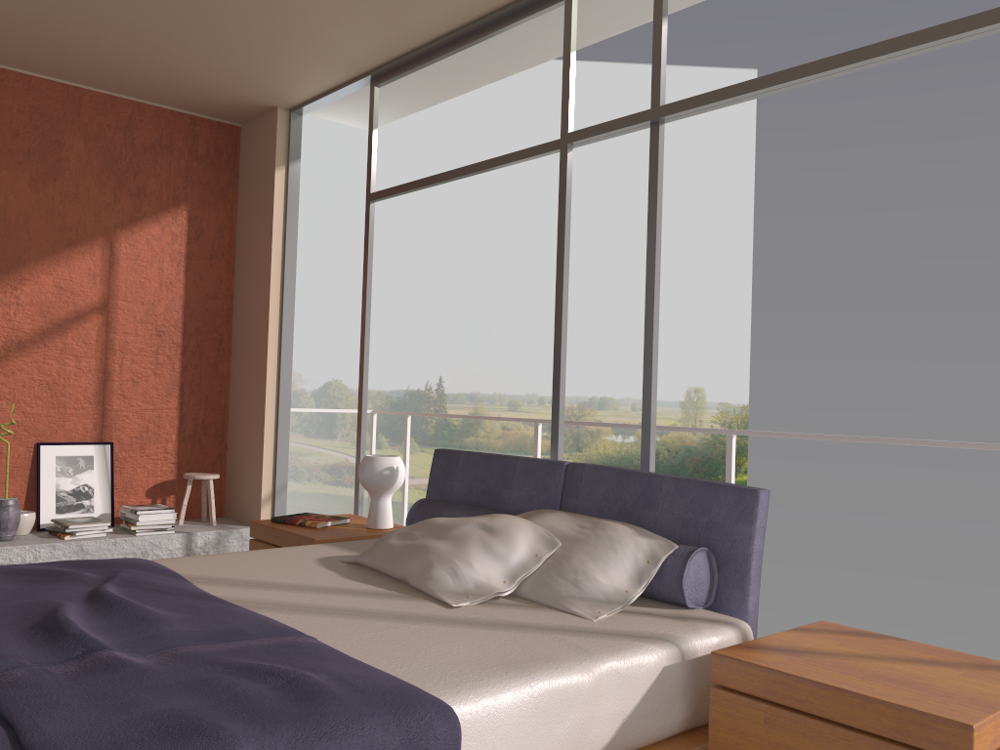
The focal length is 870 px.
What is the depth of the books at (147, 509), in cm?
558.9
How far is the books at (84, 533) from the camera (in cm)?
534.5
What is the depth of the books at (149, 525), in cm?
556.5
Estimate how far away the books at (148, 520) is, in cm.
558.2
